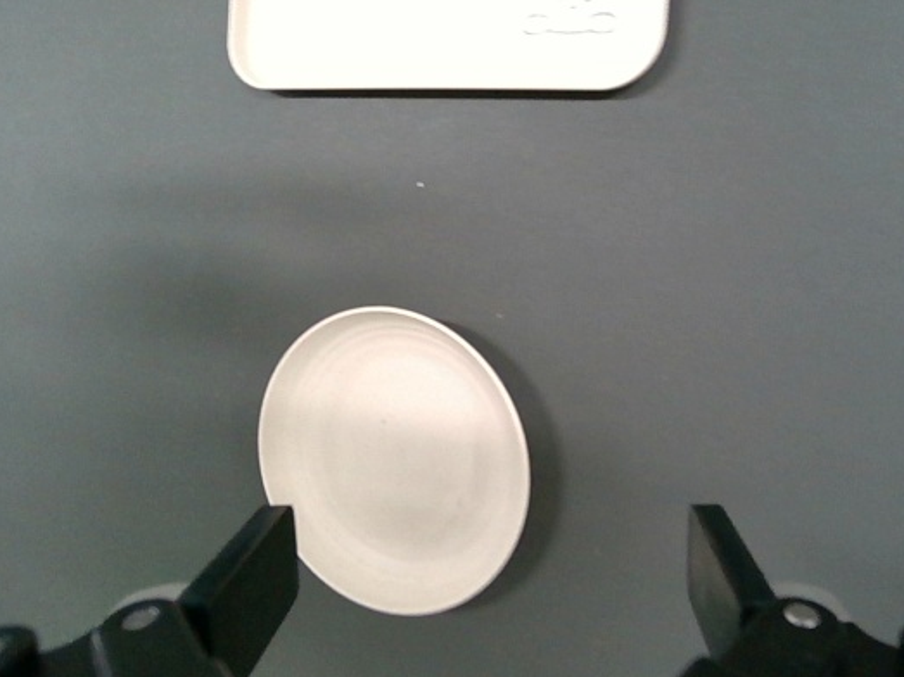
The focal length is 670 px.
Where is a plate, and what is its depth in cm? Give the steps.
Position in the image: (393, 444)
Edges: (321, 323), (470, 596)
Size in pixels = √((470 − 321)² + (596 − 323)²) = 311 px
Physical size ≈ 19.7 cm
Depth = focal length × physical size ÷ size in pixels = 670 × 19.7 ÷ 311 = 42.4 cm
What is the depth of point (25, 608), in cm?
58.0
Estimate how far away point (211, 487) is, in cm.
50.6
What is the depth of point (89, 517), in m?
0.550
